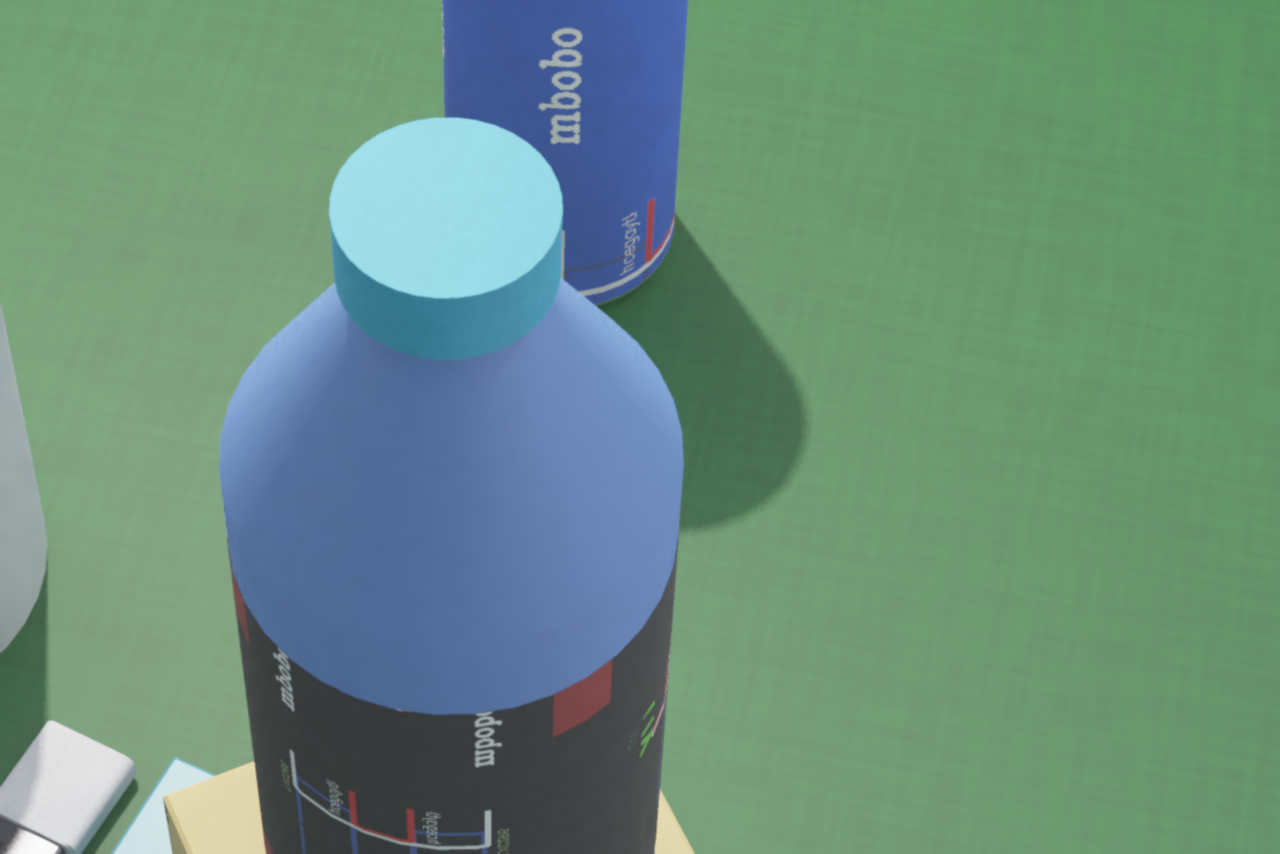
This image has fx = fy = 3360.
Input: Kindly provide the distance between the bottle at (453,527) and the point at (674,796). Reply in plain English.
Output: The bottle at (453,527) and the point at (674,796) are 262 mm apart.
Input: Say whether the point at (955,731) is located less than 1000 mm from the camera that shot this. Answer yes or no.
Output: yes
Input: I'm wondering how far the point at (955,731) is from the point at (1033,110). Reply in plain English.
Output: Straight-line distance, the point at (1033,110) to the point at (955,731): 177 mm.
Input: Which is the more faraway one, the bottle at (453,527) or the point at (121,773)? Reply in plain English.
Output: Of the pair the bottle at (453,527) and the point at (121,773), the one farther out is the point at (121,773).
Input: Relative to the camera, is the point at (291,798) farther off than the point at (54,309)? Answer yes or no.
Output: no
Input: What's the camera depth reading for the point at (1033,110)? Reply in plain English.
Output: The range from the camera to the point at (1033,110) is 816 mm.
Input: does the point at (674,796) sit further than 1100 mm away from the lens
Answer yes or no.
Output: no
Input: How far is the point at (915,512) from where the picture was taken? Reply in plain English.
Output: The distance from the camera to the point at (915,512) is 746 mm.
